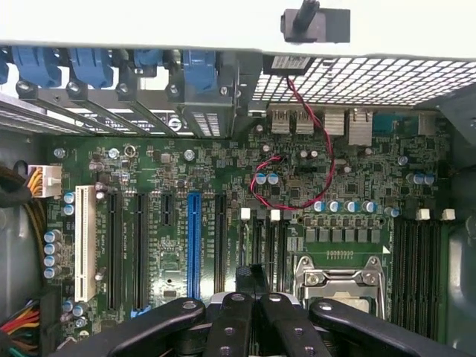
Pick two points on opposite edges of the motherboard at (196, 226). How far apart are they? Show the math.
Real size ≈ 30.1 cm
Edges: (52, 230), (443, 220)
Size in the image = √((443 - 52)² + (230 - 220)²) = 391 px
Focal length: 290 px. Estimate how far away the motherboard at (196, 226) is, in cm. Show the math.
Distance from the camera = focal length · real size / size in the image = 290 · 30.1 / 391 = 22.3 cm
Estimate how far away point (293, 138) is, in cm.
23.0
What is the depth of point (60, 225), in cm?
22.5
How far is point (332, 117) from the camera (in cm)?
20.3
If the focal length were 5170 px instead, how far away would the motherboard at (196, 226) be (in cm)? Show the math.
Distance from the camera = focal length · real size / size in the image = 5170 · 30.1 / 391 = 398.0 cm
